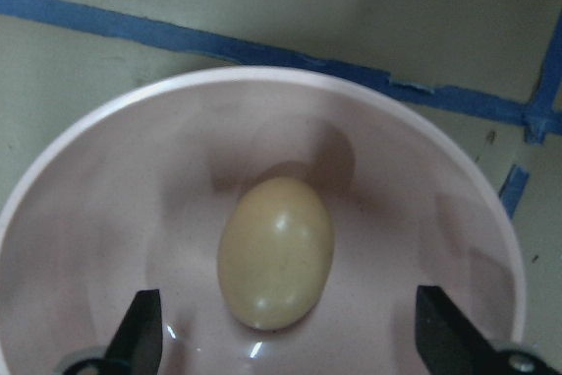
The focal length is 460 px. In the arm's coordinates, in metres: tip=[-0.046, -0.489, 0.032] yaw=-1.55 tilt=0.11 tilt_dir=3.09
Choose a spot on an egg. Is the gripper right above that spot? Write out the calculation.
Egg: at (277, 244)
Going straight down, the gripper lands at: (285, 304)
Error right in the image ≈ -0.003 m
Error up in the image ≈ 0.022 m
Image right, in the arm's axes = (cos(yaw), sin(yaw)) = (cos(-1.55), sin(-1.55)) = (0.021, -1.000)
Image up, in the arm's axes = (-sin(yaw), cos(yaw)) = (1.000, 0.021)
Move = error right * image right + error up * image up = -0.003 * (0.021, -1.000) + 0.022 * (1.000, 0.021) = (0.022, 0.003) m
Target = tip + move = (-0.046, -0.489) + (0.022, 0.003) = (-0.024, -0.486) m
Length of the move = sqrt(0.022^2 + 0.003^2) = 0.022 m
Lined up (within 0.02 m)? 0.022 >= 0.02, so no
